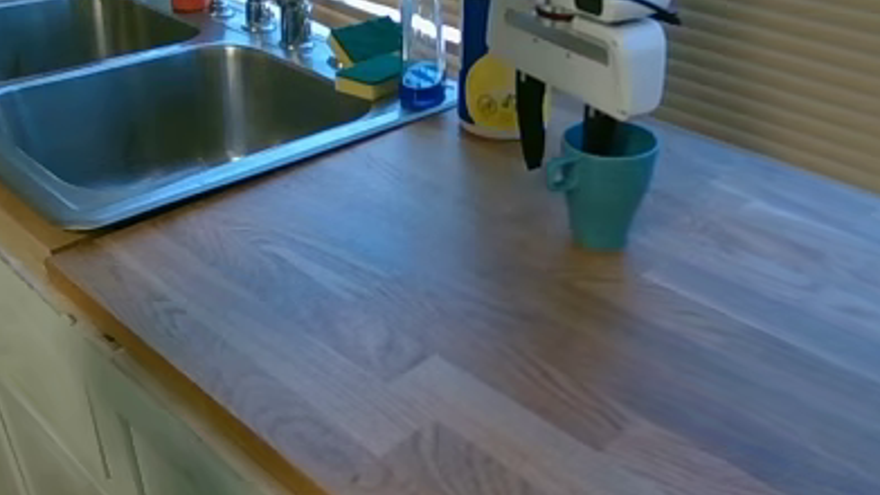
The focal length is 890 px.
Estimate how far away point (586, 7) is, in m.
0.673
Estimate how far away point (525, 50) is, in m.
0.782
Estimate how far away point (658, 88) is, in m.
0.690
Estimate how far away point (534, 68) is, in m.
0.778
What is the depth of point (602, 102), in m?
0.711
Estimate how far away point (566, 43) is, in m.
0.734
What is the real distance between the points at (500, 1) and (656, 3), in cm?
17.3
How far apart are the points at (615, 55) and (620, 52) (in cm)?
1.0
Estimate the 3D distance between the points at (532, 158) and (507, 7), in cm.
14.2
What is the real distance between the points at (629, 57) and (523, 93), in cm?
16.6
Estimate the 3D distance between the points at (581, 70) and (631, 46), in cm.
6.5
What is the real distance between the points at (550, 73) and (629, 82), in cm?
10.3
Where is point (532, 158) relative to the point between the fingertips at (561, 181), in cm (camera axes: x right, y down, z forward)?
-2.5, -2.4, 2.1
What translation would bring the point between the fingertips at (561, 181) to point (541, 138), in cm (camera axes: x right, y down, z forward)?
-1.7, -4.2, 1.6
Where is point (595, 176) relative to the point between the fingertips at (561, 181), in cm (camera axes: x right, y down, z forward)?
2.2, 0.1, -5.5
